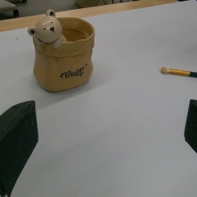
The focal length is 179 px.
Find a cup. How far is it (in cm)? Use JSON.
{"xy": [63, 52], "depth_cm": 20.9}
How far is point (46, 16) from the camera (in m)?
0.186
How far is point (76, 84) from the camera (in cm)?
25.3
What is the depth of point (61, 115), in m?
0.229
